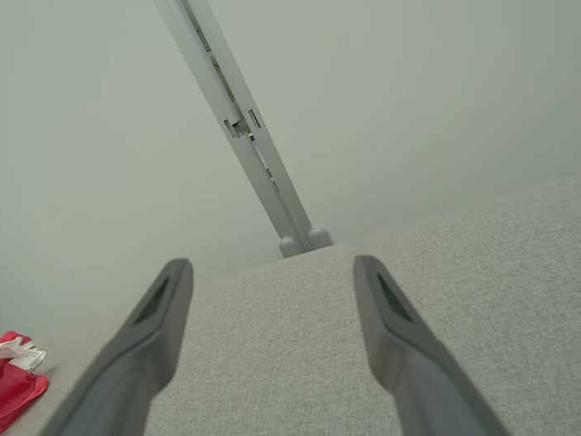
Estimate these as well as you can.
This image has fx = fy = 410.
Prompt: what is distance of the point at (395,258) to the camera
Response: 40.3 cm

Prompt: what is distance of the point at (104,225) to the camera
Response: 90.1 cm

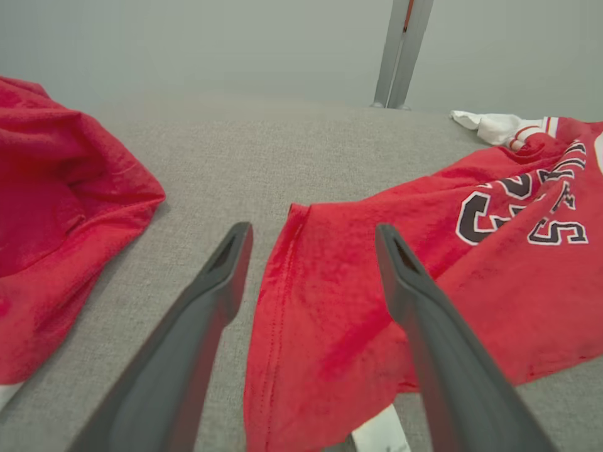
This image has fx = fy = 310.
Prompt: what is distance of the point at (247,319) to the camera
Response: 19.1 cm

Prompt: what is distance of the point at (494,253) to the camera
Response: 19.2 cm

